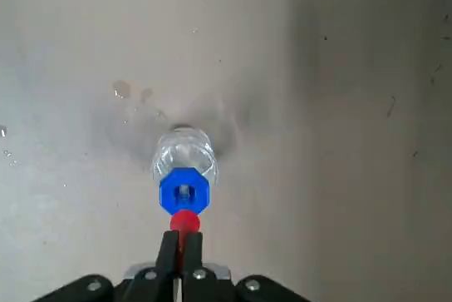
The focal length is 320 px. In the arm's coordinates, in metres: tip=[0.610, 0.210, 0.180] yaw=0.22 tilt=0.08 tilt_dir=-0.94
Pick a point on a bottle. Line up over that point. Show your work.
Bottle: pixel (183, 147)
Where the gripper would land: (186, 193)
Gap right in the image ~ -0.003 m
Gap up in the image ~ 0.023 m
Image right, in the arm's axes = (cos(yaw), sin(yaw)) = (cos(0.22), sin(0.22)) = (0.976, 0.218)
Image up, in the arm's axes = (-sin(yaw), cos(yaw)) = (-0.218, 0.976)
Move = gap right * image right + gap up * image up = -0.003 * (0.976, 0.218) + 0.023 * (-0.218, 0.976) = (-0.008, 0.022) m
Target = tip + move = (0.610, 0.210) + (-0.008, 0.022) = (0.602, 0.232) m
Length of the move = sqrt((-0.008)**2 + 0.022**2) = 0.023 m
Lined up before the move (within 0.02 m)? 0.023 >= 0.02, so no
